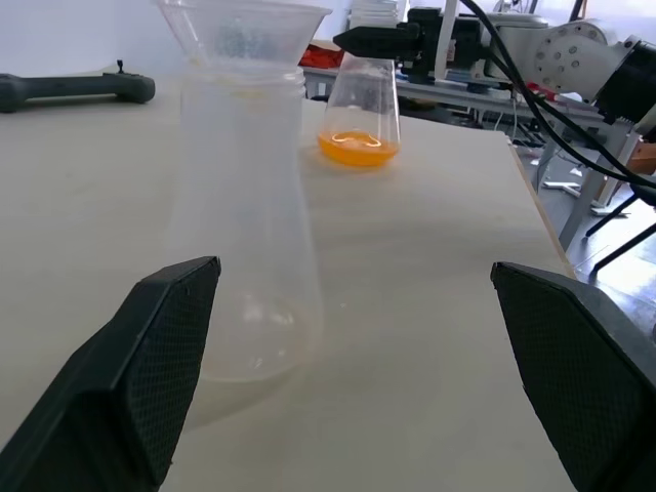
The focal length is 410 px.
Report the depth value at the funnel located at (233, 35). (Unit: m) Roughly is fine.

0.12 meters.

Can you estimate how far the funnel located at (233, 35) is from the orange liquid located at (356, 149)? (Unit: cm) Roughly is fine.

34 centimeters.

